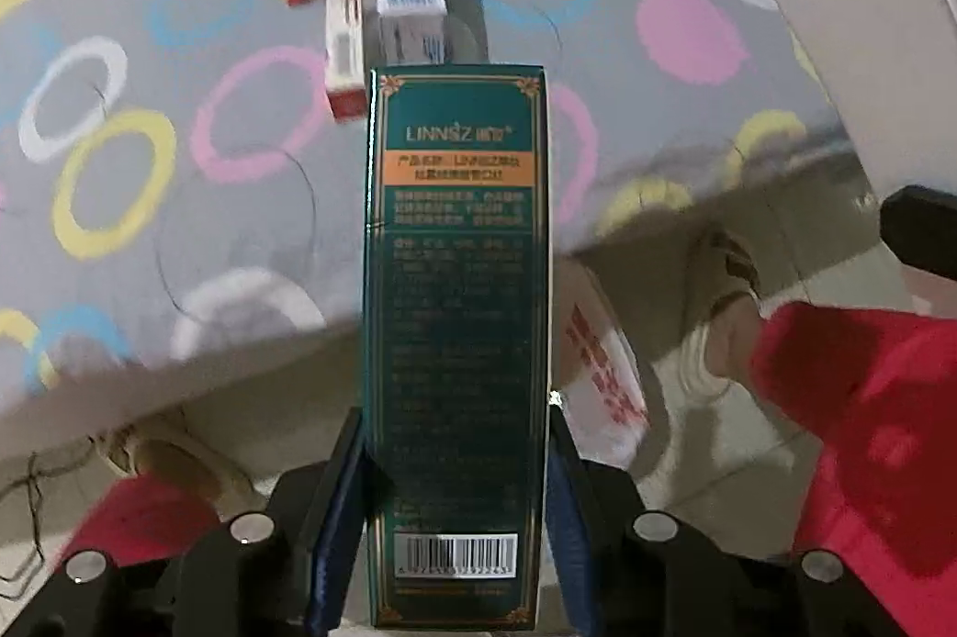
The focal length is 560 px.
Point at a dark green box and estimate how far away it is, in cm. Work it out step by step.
Pixel: (455, 352)
Edges: (364, 345), (549, 348)
Span in pixels = √((549 - 364)² + (348 - 345)²) = 185 px
Actual span ≈ 3.4 cm
Depth = focal length · actual span / span in pixels = 560 · 3.4 / 185 = 10.3 cm
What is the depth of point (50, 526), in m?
0.65
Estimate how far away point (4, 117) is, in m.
0.35
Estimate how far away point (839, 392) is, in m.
0.42
